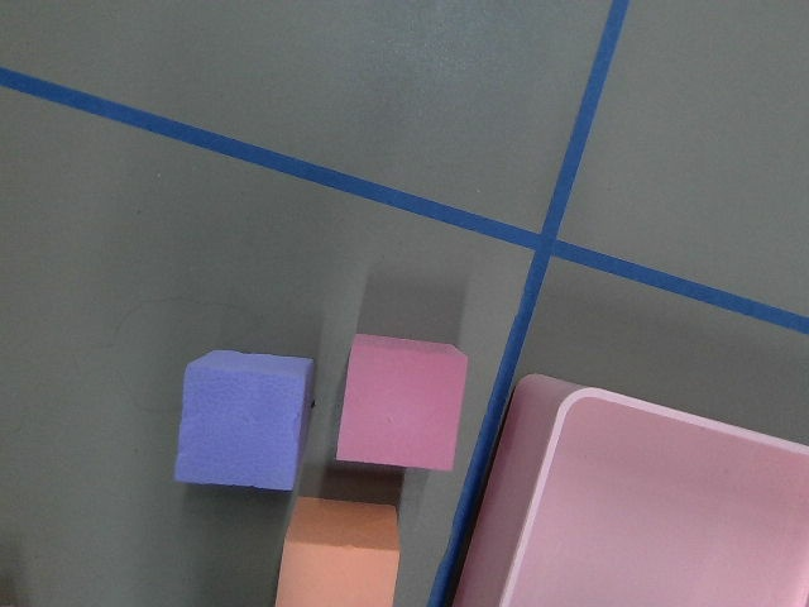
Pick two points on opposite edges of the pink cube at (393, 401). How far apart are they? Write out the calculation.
Physical size ≈ 5.9 cm
Edges: (345, 396), (460, 410)
Size in pixels = sqrt((460 - 345)^2 + (410 - 396)^2) = 116 px
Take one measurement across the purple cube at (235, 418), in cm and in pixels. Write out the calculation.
Physical size ≈ 6.1 cm
Edges: (182, 413), (306, 426)
Size in pixels = sqrt((306 - 182)^2 + (426 - 413)^2) = 125 px
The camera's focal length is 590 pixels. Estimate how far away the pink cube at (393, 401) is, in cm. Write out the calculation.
Depth = focal length * physical size / size in pixels = 590 * 5.9 / 116 = 30.0 cm
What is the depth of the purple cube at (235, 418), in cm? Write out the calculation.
Depth = focal length * physical size / size in pixels = 590 * 6.1 / 125 = 28.8 cm
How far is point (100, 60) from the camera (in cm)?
33.5
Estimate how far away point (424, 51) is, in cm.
34.6
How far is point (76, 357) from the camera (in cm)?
34.0
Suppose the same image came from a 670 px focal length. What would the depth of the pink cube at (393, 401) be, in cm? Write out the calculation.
Depth = focal length * physical size / size in pixels = 670 * 5.9 / 116 = 34.1 cm
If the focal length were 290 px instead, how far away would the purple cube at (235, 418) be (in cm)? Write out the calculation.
Depth = focal length * physical size / size in pixels = 290 * 6.1 / 125 = 14.2 cm
